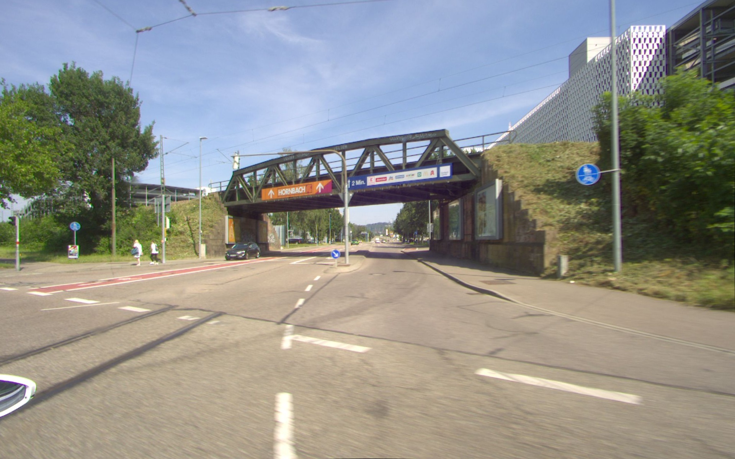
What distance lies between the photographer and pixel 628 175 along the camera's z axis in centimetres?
1365

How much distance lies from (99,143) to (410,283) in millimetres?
33875

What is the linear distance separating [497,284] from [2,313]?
12.9 meters

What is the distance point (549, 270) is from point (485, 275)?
2436 mm

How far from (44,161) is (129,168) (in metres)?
9.97

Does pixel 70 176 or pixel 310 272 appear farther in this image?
pixel 70 176

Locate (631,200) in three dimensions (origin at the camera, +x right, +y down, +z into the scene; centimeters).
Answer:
(953, -125, 1359)

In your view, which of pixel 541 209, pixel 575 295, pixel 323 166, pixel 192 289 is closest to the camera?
pixel 575 295

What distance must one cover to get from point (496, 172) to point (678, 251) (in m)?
9.16

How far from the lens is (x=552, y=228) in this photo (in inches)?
549

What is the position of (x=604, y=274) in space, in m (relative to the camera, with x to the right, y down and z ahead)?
(7.05, 1.08, 11.21)

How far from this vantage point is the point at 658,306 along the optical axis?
321 inches

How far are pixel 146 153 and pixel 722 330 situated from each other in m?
46.8

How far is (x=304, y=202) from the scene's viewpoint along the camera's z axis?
128 ft

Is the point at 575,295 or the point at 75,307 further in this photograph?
the point at 575,295

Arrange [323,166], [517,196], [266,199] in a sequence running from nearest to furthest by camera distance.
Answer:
[517,196], [323,166], [266,199]

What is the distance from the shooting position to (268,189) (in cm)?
3554

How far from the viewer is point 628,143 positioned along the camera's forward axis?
1368 centimetres

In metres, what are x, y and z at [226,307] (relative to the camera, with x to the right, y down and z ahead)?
(-3.20, 1.54, 8.46)

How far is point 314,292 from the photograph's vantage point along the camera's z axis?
36.4ft

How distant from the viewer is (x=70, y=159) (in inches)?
1305

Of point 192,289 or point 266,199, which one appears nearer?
point 192,289

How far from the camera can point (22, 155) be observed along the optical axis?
87.9ft
